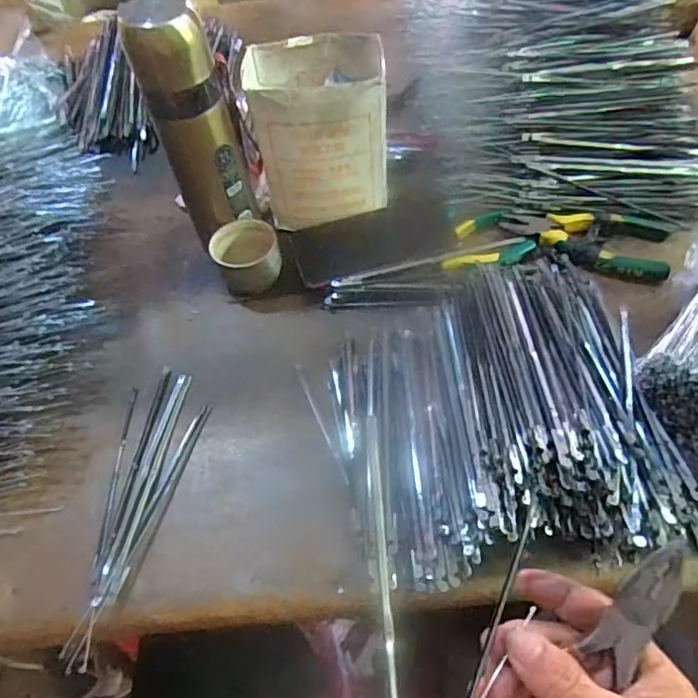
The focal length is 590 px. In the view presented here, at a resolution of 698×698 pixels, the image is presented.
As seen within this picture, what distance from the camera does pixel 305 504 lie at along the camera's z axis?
446 millimetres

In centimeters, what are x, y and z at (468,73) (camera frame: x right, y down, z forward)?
(12.0, -27.5, 58.9)

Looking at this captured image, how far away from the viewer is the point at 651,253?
0.567m

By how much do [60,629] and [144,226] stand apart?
15.81 inches

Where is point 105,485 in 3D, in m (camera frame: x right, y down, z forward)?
(-0.195, 0.110, 0.470)

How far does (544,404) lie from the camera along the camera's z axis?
40.4cm

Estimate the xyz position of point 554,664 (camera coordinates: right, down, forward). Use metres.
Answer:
(0.091, 0.140, 0.258)

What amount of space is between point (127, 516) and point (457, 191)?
0.422m

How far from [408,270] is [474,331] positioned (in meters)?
0.120

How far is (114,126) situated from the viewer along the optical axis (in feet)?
2.301

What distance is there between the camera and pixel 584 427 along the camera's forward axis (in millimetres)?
389

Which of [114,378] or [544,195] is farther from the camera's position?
[544,195]

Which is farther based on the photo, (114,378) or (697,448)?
(114,378)

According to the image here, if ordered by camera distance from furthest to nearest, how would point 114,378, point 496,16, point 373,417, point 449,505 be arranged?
point 496,16 → point 114,378 → point 373,417 → point 449,505

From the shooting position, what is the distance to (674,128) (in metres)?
0.585

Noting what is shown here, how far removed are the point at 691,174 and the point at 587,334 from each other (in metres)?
0.259

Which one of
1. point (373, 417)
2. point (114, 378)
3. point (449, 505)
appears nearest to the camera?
point (449, 505)

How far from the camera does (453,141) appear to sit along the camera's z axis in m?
0.599

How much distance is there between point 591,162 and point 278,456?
0.417m

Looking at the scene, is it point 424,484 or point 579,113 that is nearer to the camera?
point 424,484

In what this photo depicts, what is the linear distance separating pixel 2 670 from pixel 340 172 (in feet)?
3.190

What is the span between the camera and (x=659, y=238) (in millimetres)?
570

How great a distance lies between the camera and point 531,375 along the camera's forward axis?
42.2 cm
